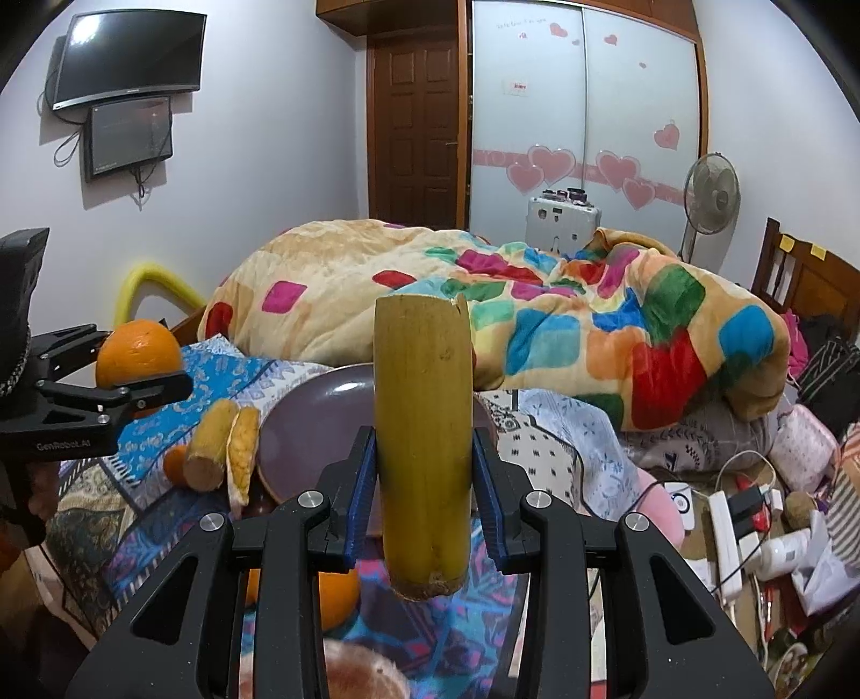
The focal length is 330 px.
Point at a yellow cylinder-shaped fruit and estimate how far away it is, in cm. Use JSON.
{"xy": [422, 336], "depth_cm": 9.9}
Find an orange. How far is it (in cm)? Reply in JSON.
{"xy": [141, 348], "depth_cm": 14.0}
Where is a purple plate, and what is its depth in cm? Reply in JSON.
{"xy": [309, 433], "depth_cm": 27.4}
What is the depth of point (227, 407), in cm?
25.8
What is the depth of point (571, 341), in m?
0.494
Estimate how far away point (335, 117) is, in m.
2.010
